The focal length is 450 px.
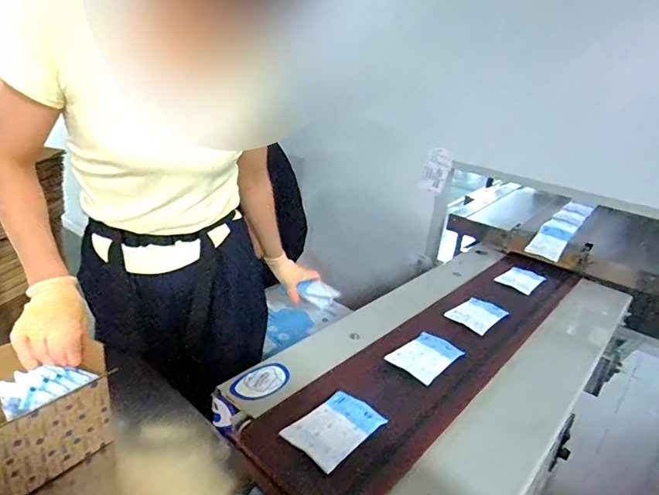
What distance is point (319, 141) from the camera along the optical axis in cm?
147.4

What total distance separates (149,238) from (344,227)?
37.33 inches

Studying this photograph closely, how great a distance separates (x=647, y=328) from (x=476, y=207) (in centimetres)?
129.4

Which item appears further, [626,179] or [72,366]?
[626,179]

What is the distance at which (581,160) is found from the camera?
1.033m

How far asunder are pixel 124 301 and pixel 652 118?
0.961m

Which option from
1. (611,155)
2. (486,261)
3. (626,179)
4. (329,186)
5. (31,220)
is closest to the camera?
(31,220)

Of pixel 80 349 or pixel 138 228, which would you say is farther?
pixel 138 228

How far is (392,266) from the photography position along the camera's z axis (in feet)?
5.428

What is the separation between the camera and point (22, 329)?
0.603 m

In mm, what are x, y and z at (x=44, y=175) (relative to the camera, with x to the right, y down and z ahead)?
(-600, -151, 943)

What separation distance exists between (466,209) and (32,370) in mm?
2309

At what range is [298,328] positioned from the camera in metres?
1.272

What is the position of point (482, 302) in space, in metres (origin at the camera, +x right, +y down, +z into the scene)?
(0.341, 0.122, 0.998)

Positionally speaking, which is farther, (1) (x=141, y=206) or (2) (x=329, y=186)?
(2) (x=329, y=186)

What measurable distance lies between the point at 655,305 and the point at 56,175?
1518mm

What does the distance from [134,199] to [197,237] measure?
0.123 metres

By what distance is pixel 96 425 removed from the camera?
0.630 metres

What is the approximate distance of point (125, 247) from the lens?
787mm

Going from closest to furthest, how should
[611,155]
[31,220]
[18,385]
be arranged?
[18,385]
[31,220]
[611,155]

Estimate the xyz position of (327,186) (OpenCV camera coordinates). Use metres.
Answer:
(-0.007, -0.214, 1.580)

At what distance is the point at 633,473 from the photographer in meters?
1.388

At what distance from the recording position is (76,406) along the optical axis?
1.970 feet
